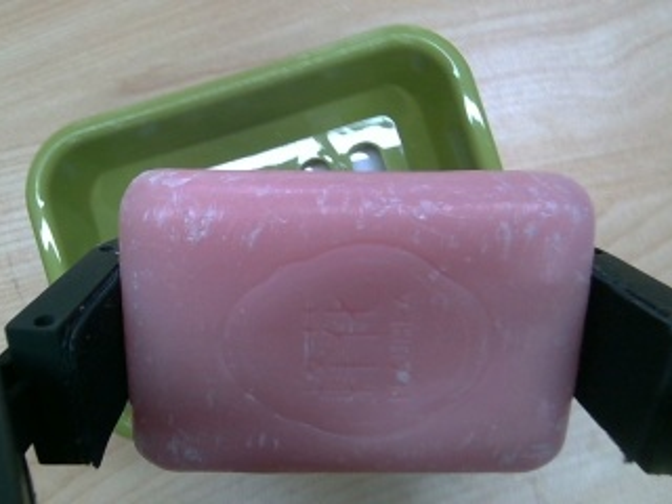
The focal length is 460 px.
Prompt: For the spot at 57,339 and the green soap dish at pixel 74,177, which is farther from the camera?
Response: The green soap dish at pixel 74,177 is farther.

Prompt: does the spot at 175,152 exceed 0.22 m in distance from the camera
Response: no

